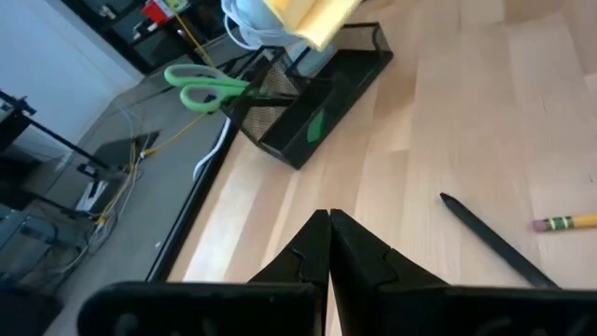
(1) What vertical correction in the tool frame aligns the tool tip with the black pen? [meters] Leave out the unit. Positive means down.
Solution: +0.070
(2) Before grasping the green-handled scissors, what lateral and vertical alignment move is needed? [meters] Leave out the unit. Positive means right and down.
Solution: [-0.119, -0.031]
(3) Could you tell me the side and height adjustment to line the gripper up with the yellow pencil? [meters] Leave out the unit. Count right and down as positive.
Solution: [+0.156, +0.047]
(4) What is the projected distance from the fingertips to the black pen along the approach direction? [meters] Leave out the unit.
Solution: 0.063
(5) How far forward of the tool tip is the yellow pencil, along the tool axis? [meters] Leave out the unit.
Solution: 0.083
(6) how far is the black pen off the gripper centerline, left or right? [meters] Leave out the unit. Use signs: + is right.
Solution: +0.135
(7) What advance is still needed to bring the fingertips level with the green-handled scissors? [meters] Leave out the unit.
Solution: 0.275
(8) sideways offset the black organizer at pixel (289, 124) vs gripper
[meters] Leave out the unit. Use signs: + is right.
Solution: -0.027
